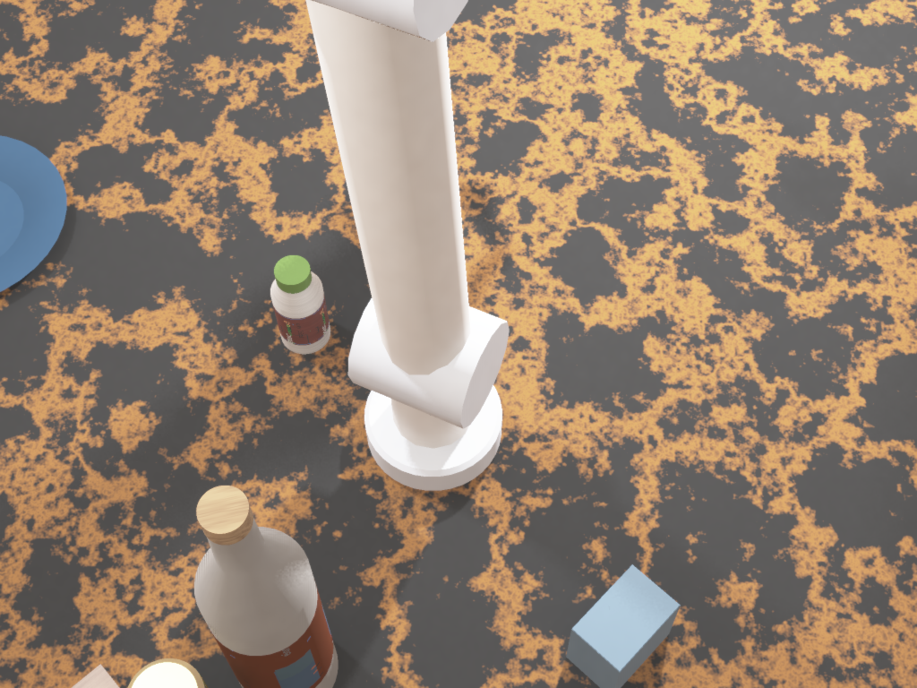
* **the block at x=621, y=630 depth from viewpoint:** 37 in.
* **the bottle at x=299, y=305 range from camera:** 42 in.
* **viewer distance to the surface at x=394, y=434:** 41 in.
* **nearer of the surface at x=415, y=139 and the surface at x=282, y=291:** The surface at x=415, y=139.
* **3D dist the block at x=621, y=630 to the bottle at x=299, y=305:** 15 in.
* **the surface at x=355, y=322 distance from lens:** 45 in.
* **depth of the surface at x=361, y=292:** 46 in.
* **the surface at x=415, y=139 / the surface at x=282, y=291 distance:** 16 in.
